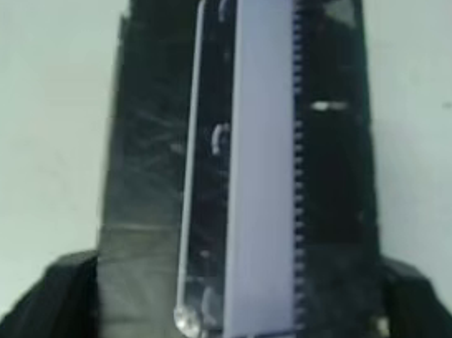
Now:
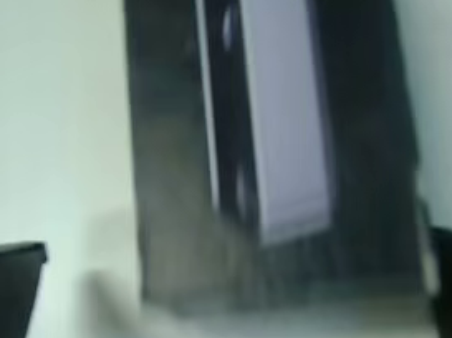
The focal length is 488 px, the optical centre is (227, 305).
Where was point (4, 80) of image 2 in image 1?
out of view
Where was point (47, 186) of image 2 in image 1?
[11, 269]
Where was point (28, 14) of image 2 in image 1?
[24, 129]
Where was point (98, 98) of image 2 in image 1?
[71, 208]
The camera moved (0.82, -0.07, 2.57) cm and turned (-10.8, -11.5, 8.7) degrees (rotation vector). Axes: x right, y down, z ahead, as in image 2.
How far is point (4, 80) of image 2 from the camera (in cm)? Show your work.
Match in image 1: out of view, so can't triangulate
Depth ≈ 12.4 cm
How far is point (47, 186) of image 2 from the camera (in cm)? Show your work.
Match in image 1: (11, 269)
Lens distortion: small
With the camera's turn undone = (11, 269) rotated by (10.8, 11.5, -8.7) degrees = (106, 205)
Shift in x = 106 - 47 = 59 px
Pixels from centre = 106 - 227 = -121 px
Depth = (focal length * move right - pixels from centre * move ahead) / shift = (488 * 0.82 - (-121) * 2.57) / 59 = (400.16 - (-310.97)) / 59 = 711.13 / 59 = 12.1 cm
